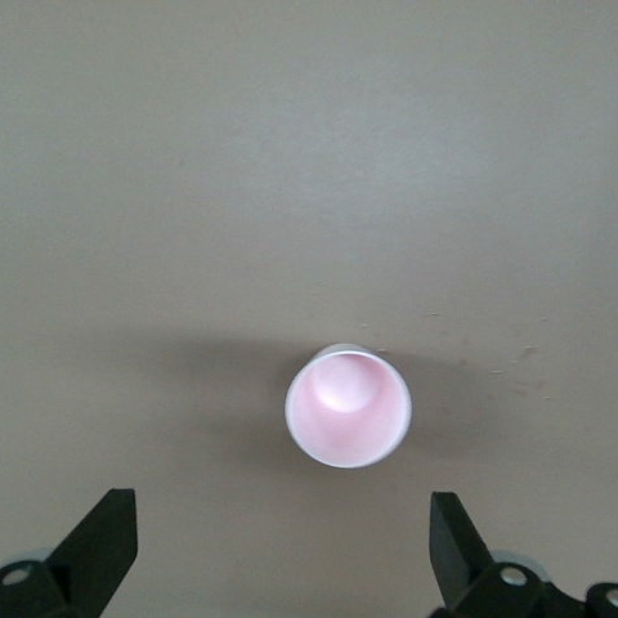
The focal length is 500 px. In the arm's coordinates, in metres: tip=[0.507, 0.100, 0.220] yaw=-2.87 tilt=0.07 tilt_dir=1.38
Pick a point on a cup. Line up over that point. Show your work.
Cup: at (349, 404)
Spot straight below the gripper: (311, 361)
Error right in the picture ≈ 0.027 m
Error up in the picture ≈ -0.044 m
Picture right, in the arm's axes = (cos(yaw), sin(yaw)) = (cos(-2.87), sin(-2.87)) = (-0.963, -0.268)
Picture up, in the arm's axes = (-sin(yaw), cos(yaw)) = (0.268, -0.963)
Move = error right · picture right + error up · picture up = 0.027 · (-0.963, -0.268) + (-0.044) · (0.268, -0.963) = (-0.038, 0.035) m
Target = tip + move = (0.507, 0.100) + (-0.038, 0.035) = (0.469, 0.135) m
Length of the move = √((-0.038)² + 0.035²) = 0.052 m
Lined up before the move (within 0.02 m)? 0.052 ≥ 0.02, so no
